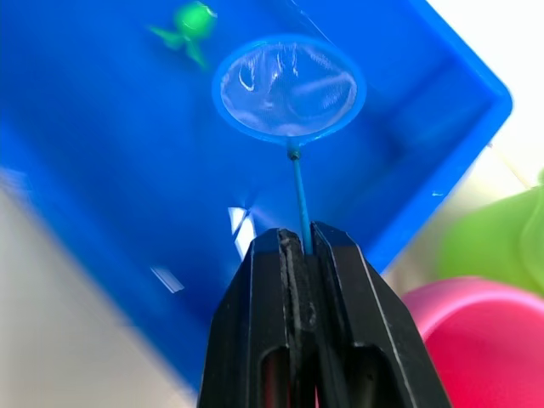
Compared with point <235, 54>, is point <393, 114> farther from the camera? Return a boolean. True
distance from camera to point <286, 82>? Approx. 17.5 centimetres
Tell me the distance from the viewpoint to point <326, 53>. Approx. 17.1 centimetres
